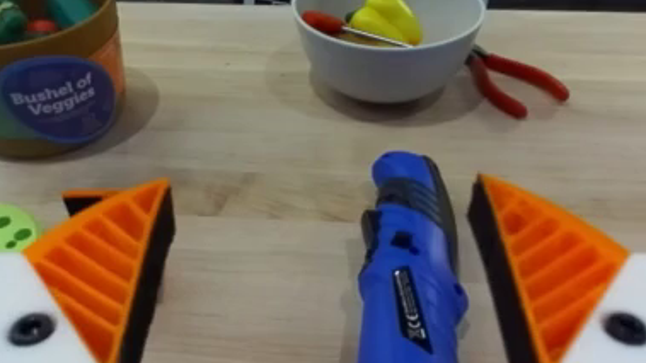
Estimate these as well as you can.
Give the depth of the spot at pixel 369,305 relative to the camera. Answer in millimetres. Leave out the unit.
310

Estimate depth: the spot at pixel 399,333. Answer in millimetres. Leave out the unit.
288

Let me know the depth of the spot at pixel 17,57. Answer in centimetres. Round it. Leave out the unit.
38

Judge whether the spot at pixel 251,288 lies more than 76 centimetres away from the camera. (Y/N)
N.

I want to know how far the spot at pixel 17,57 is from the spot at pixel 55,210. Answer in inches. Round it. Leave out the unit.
4

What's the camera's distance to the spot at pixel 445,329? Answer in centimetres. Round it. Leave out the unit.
30

